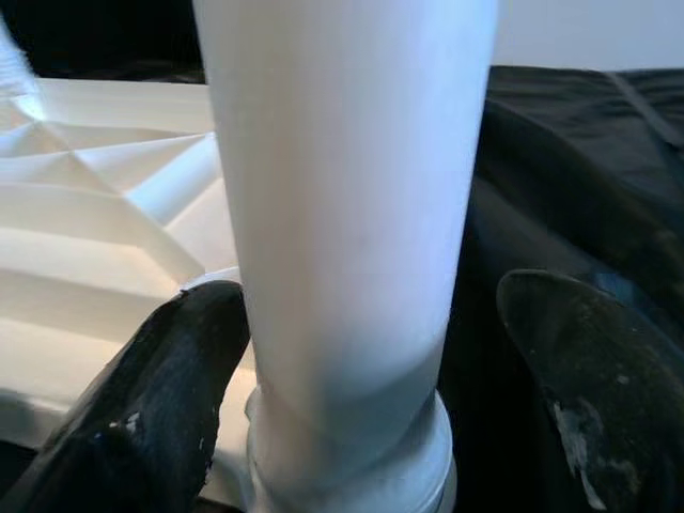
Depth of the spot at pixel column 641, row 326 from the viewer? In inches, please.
3 in.
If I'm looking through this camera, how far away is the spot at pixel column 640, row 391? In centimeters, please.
6 cm.
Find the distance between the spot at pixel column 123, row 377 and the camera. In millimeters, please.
62 mm.
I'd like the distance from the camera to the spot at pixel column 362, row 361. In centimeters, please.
7 cm.
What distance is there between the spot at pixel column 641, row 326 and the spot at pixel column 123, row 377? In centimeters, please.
8 cm.
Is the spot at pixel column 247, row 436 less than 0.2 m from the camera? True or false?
True.
